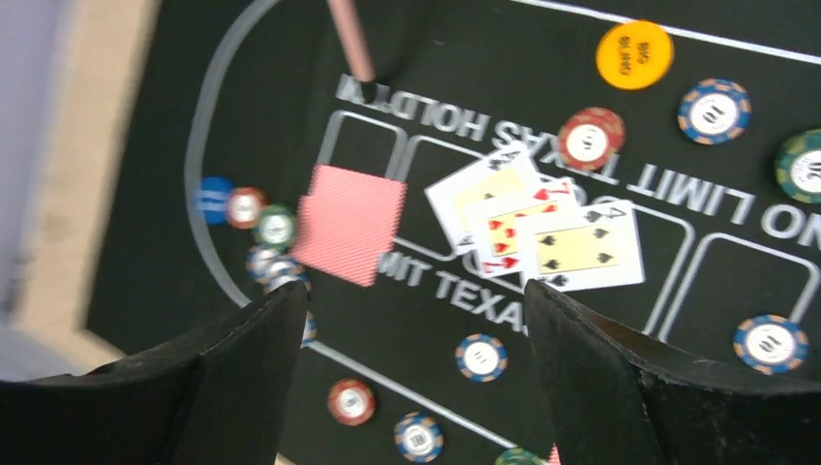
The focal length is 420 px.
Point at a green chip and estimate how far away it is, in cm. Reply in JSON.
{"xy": [799, 154], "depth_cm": 26.3}
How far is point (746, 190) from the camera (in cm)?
28.8
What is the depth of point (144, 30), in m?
0.453
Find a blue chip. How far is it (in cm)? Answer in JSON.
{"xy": [215, 189], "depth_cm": 42.6}
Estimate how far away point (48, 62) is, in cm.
51.6
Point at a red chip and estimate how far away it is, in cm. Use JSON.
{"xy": [351, 402], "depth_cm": 38.0}
